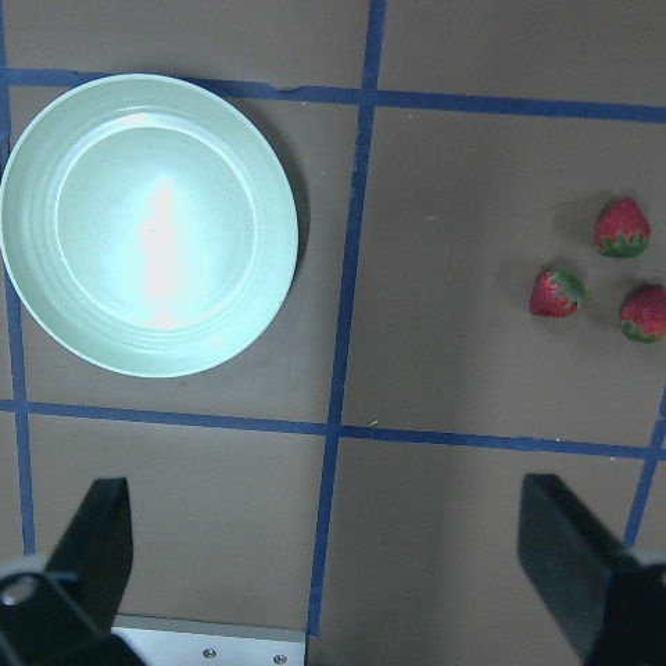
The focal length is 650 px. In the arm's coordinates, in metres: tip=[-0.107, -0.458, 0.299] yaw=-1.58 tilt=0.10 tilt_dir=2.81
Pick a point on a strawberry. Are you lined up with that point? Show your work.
Strawberry: pixel (622, 229)
Going straight down, the gripper lands at: (317, 258)
Offset right in the image ≈ 0.189 m
Offset up in the image ≈ 0.022 m
Image right, in the arm's axes = (cos(yaw), sin(yaw)) = (cos(-1.58), sin(-1.58)) = (-0.009, -1.000)
Image up, in the arm's axes = (-sin(yaw), cos(yaw)) = (1.000, -0.009)
Move = offset right × image right + offset up × image up = 0.189 × (-0.009, -1.000) + 0.022 × (1.000, -0.009) = (0.020, -0.189) m
Goal = tip + move = (-0.107, -0.458) + (0.020, -0.189) = (-0.087, -0.647) m
Distance to move = √(0.020² + (-0.189)²) = 0.190 m
Lined up (within 0.02 m)? 0.190 ≥ 0.02, so no
